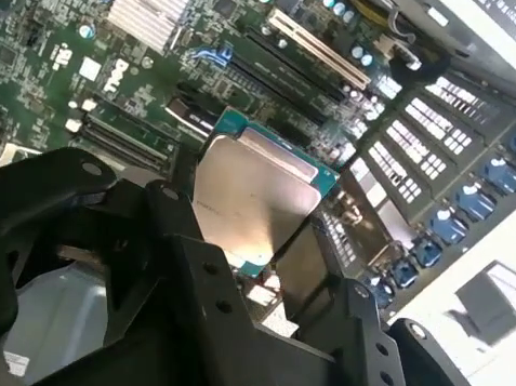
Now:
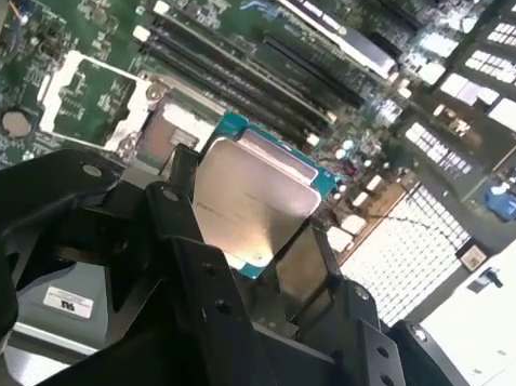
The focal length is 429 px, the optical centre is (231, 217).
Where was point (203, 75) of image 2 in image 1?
[134, 154]
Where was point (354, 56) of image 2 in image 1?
hidden
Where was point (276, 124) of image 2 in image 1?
hidden
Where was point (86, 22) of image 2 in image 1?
[25, 110]
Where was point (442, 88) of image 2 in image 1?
[351, 169]
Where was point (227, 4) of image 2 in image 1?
[152, 98]
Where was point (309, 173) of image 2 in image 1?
moved
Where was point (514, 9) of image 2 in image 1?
[407, 109]
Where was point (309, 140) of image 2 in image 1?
hidden
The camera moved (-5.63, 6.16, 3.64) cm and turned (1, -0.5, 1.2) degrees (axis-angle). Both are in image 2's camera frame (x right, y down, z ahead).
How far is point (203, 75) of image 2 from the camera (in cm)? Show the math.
Same point in image 1: (134, 154)
Lens distortion: small
Corrected for the turn = (134, 154) rotated by (-1, 0.5, -1.2) degrees = (137, 164)
Shift in y = 164 - 75 = 89 px
Pixels from centre = 164 - 217 = -53 px
Depth = (focal length × move down - pixels from centre × move ahead) / shift = (429 × 6.16 - (-53) × 3.64) / 89 = (2642.64 - (-192.92)) / 89 = 2835.56 / 89 = 31.9 cm
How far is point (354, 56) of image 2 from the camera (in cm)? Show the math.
Same point in image 1: hidden, so can't triangulate
Estimated depth ≈ 24.3 cm
